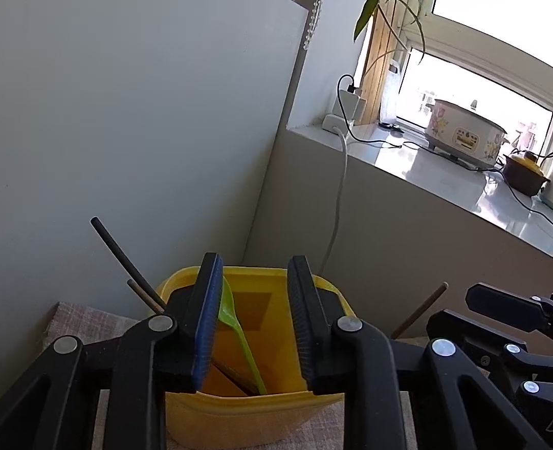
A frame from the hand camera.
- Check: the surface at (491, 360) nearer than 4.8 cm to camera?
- no
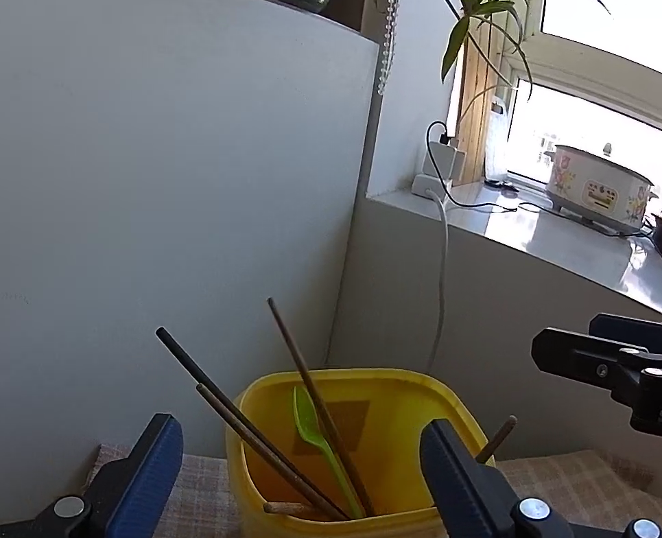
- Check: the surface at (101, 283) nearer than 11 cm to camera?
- no
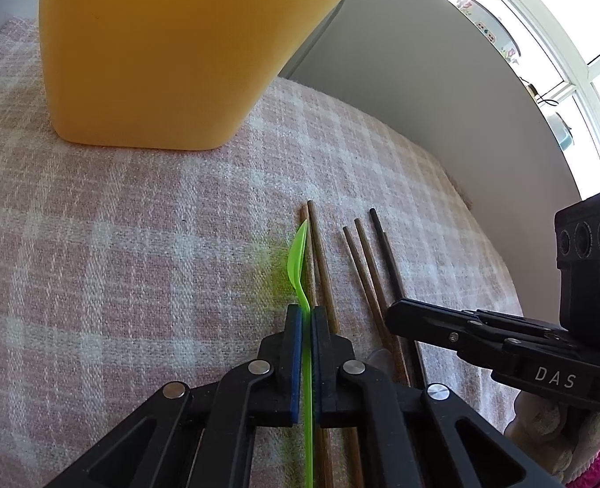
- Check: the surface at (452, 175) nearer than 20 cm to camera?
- no
